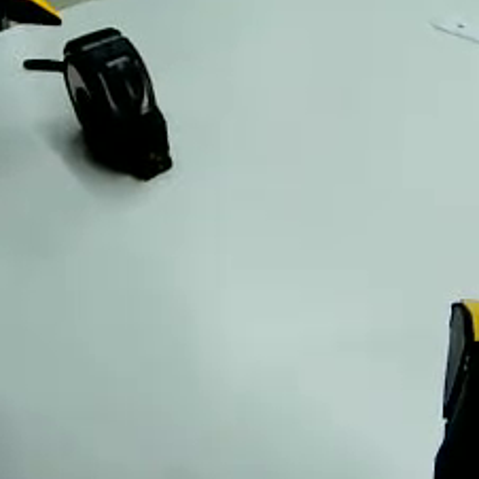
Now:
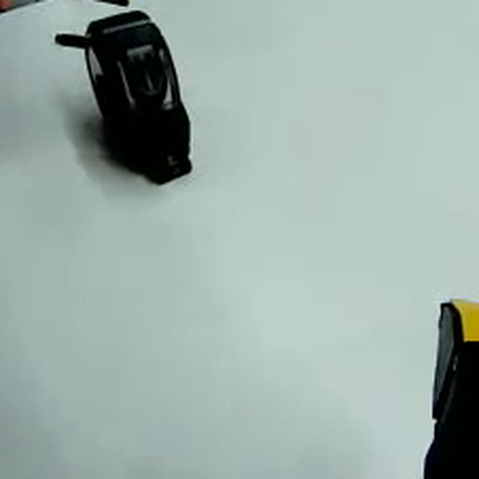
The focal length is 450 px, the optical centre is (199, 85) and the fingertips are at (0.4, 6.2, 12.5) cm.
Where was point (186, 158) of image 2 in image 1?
[167, 154]
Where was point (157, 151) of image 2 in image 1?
[140, 150]
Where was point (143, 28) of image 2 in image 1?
[117, 42]
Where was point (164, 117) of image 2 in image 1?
[143, 120]
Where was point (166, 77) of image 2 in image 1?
[143, 84]
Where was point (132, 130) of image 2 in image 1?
[115, 133]
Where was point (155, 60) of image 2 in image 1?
[133, 69]
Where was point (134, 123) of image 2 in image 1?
[117, 127]
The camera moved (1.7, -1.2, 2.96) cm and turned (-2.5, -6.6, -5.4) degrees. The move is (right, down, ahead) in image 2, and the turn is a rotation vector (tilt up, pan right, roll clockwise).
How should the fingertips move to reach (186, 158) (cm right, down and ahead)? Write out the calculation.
In image 1: (167, 154)
Lens distortion: small
Without the rotation = (167, 154) rotated by (2.5, 6.6, 5.4) degrees = (213, 133)
Parallax in x = 213 - 186 = 27 px
Pixels from centre = 213 - 199 = 14 px
Depth = (focal length · move right - pixels from centre · move ahead) / parallax = (450 · 1.7 - 14 · 2.96) / 27 = (765 - 41.44) / 27 = 723.56 / 27 = 26.8 cm
Right of the camera = (x - centre x) · depth / focal length = (186 - 199) · 26.8 / 450 = -0.8 cm
Down from the camera = (y - centre y) · depth / focal length = (158 - 85) · 26.8 / 450 = 4.3 cm
Offset = (right, down, depth) - fingertips = (-0.8, 4.3, 26.8) - (0.4, 6.2, 12.5) = (-1.2, -1.9, 14.3) cm
Between the fingers? no
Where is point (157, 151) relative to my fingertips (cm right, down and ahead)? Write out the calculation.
In image 1: (140, 150)
Lens distortion: small
Without the rotation = (140, 150) rotated by (2.5, 6.6, 5.4) degrees = (187, 126)
Parallax in x = 187 - 157 = 30 px
Pixels from centre = 187 - 199 = -12 px
Depth = (focal length · move right - pixels from centre · move ahead) / parallax = (450 · 1.7 - (-12) · 2.96) / 30 = (765 - (-35.52)) / 30 = 800.52 / 30 = 26.7 cm
Right of the camera = (x - centre x) · depth / focal length = (157 - 199) · 26.7 / 450 = -2.5 cm
Down from the camera = (y - centre y) · depth / focal length = (151 - 85) · 26.7 / 450 = 3.9 cm
Offset = (right, down, depth) - fingertips = (-2.5, 3.9, 26.7) - (0.4, 6.2, 12.5) = (-2.9, -2.3, 14.2) cm
Between the fingers? no
